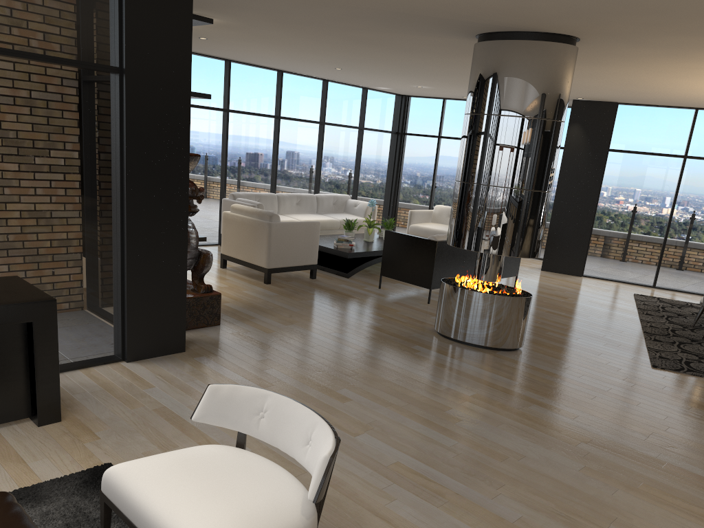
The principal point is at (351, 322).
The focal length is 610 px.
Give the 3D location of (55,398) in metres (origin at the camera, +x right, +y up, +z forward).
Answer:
(-1.70, -0.44, 3.48)

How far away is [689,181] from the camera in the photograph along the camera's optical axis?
922 cm

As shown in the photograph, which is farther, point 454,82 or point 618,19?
point 454,82

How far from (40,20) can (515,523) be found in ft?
12.8

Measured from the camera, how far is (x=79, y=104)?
3.90 m

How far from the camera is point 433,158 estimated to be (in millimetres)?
11819

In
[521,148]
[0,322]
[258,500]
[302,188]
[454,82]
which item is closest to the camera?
[258,500]

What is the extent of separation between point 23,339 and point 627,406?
13.7 feet

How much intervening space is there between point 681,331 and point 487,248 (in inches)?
123

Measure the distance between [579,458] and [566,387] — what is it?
1.28 m

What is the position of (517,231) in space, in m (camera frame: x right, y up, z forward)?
(1.46, 0.80, 5.36)

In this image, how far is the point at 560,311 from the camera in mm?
7512

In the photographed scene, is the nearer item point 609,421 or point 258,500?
point 258,500

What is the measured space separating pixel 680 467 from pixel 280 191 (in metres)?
7.90

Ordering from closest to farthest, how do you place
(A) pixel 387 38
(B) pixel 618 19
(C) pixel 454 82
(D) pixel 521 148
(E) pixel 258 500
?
1. (E) pixel 258 500
2. (B) pixel 618 19
3. (D) pixel 521 148
4. (A) pixel 387 38
5. (C) pixel 454 82

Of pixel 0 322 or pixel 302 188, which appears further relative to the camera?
pixel 302 188

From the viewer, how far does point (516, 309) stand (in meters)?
5.57

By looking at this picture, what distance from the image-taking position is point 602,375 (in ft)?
17.4

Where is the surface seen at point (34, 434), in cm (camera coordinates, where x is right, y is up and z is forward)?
(-176, -63, 337)

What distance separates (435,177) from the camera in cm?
1189

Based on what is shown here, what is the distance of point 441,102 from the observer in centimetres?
1153

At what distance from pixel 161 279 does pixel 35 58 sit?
1620mm

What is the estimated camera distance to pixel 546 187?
208 inches
